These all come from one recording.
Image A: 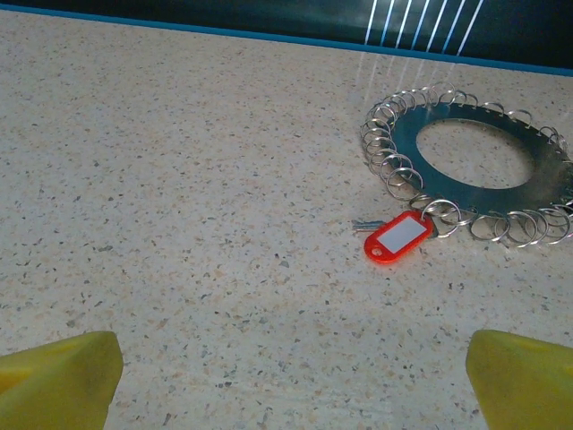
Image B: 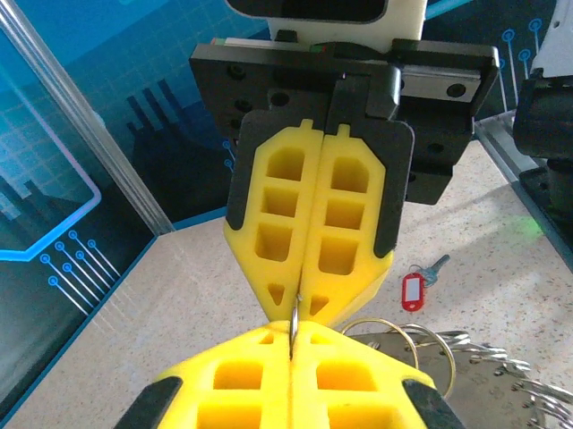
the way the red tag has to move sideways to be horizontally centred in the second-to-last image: left.
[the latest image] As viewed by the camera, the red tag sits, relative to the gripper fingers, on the right.
